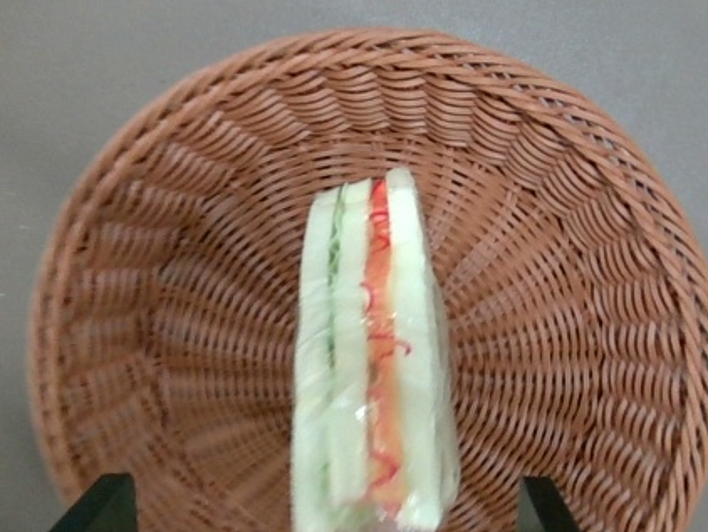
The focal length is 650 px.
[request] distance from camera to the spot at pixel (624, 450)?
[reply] 285 millimetres
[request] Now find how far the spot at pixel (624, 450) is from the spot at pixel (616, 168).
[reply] 128 millimetres
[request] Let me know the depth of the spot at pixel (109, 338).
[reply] 309 millimetres
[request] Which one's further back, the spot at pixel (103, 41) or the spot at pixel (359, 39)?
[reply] the spot at pixel (103, 41)
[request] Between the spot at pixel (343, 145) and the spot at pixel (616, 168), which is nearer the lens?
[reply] the spot at pixel (616, 168)
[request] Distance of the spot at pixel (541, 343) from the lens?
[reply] 300 millimetres
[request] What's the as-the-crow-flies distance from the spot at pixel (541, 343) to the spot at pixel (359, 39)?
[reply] 157 millimetres
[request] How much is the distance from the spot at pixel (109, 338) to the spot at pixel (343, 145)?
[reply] 142 millimetres
